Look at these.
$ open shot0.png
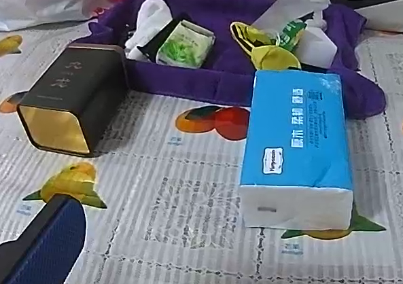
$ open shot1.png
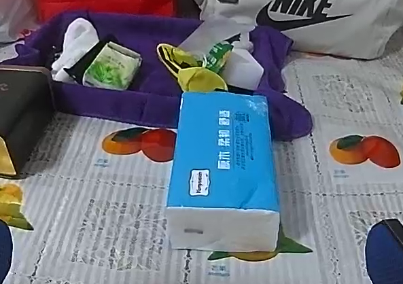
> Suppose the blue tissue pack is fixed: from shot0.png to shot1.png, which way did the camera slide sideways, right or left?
right
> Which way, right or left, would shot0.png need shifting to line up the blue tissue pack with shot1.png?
left
